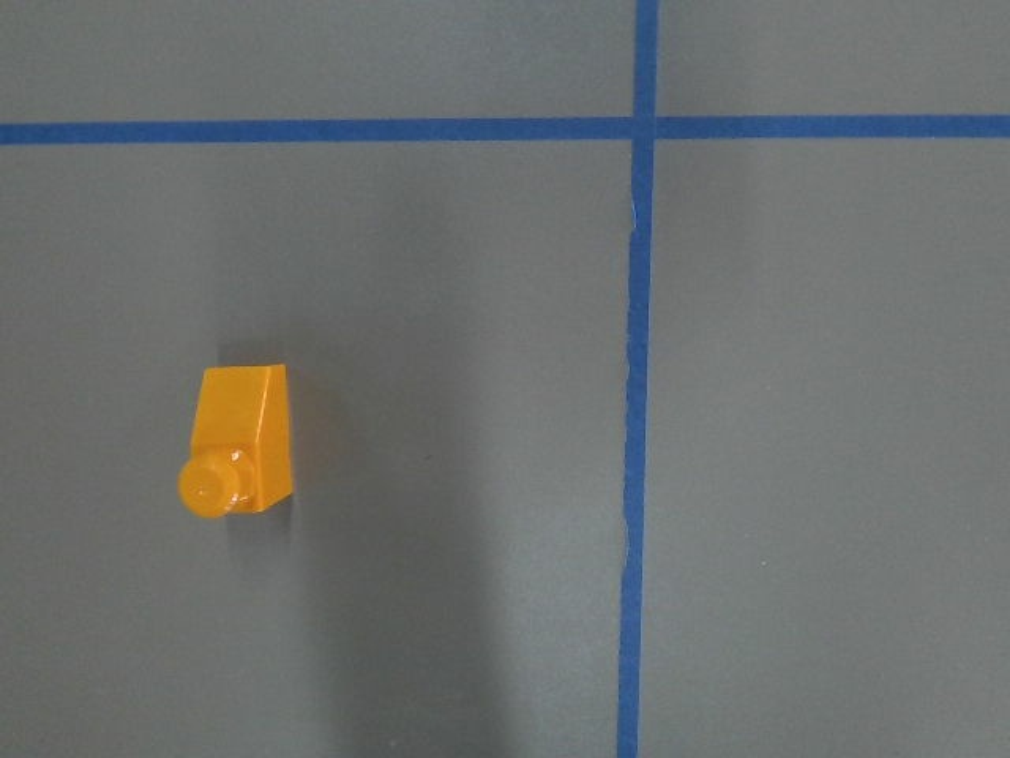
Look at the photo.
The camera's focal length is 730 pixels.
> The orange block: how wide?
4.3 centimetres
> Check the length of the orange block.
6.7 centimetres
